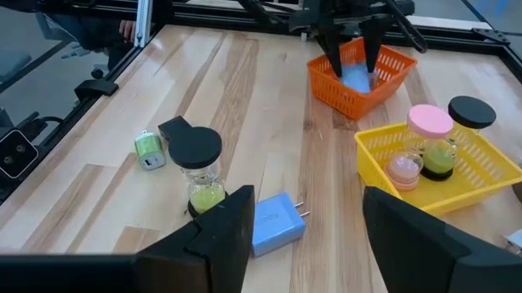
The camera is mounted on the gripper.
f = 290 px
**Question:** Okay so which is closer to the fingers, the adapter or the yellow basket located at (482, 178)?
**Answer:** yellow basket

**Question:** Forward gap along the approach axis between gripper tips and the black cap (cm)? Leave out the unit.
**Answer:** 14.0

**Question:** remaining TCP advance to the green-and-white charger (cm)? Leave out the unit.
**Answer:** 22.0

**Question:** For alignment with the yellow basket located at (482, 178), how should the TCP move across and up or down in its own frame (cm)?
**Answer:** right: 23.0; down: 9.9

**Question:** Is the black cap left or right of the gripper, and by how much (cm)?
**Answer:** left: 8.7

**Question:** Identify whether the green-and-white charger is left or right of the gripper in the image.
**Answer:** left

